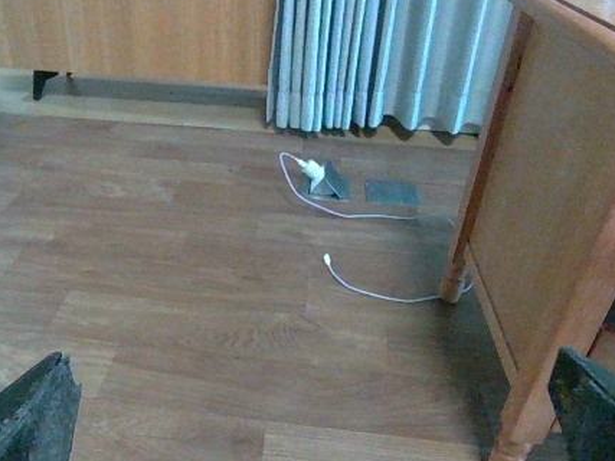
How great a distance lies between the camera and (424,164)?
1.596 m

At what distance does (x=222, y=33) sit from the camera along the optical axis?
1685 millimetres

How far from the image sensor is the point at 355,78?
1.663m

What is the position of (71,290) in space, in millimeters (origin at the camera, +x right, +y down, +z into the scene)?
(-423, 107, 989)

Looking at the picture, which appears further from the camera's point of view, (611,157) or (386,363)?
(386,363)

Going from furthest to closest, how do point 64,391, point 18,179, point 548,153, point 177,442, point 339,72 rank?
point 339,72, point 18,179, point 177,442, point 548,153, point 64,391

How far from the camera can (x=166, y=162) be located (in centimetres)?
147.0

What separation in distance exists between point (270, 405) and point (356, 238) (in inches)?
19.83

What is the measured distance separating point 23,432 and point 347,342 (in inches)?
35.09

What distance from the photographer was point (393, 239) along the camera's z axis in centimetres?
124.5

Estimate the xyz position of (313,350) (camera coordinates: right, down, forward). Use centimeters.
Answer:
(0.8, 19.4, 92.2)

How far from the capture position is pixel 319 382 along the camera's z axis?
86.2 cm

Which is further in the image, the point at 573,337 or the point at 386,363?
the point at 386,363

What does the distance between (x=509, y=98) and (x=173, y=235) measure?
67.9cm

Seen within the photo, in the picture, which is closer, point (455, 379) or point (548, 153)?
point (548, 153)

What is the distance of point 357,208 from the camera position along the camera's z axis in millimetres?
1353

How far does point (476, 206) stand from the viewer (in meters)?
0.945

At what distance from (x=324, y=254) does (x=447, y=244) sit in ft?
0.890

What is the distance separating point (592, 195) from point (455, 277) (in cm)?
50.9

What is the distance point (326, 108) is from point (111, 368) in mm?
1071

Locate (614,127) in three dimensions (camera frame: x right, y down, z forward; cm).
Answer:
(25.8, -8.6, 51.5)

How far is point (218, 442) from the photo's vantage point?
29.25 inches

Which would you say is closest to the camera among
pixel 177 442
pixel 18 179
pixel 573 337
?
pixel 573 337
